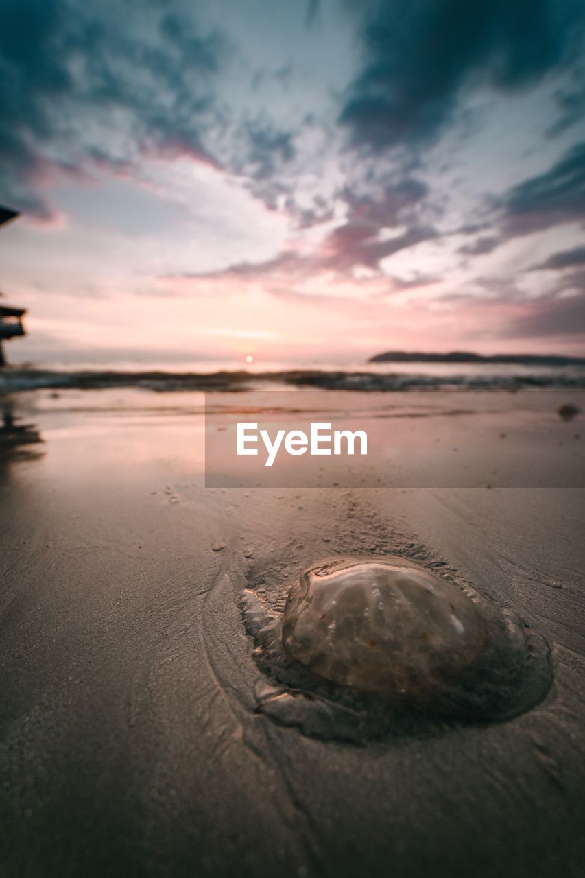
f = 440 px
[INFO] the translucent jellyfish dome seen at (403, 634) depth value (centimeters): 38
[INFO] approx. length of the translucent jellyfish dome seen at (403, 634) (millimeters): 240
